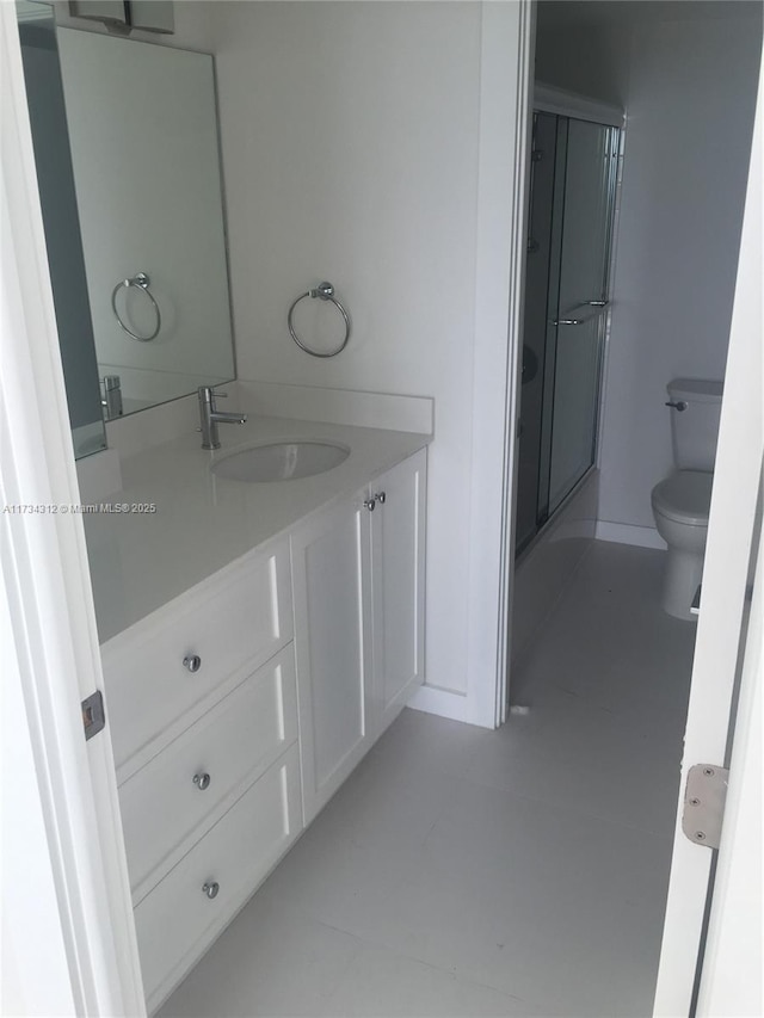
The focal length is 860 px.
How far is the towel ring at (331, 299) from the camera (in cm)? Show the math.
Opposite edges: (302, 292), (336, 357)
Actual size ≈ 19.5 cm
Size in pixels = sqrt((336 - 302)^2 + (357 - 292)^2) = 73 px
Depth = focal length * actual size / size in pixels = 860 * 19.5 / 73 = 229.7 cm
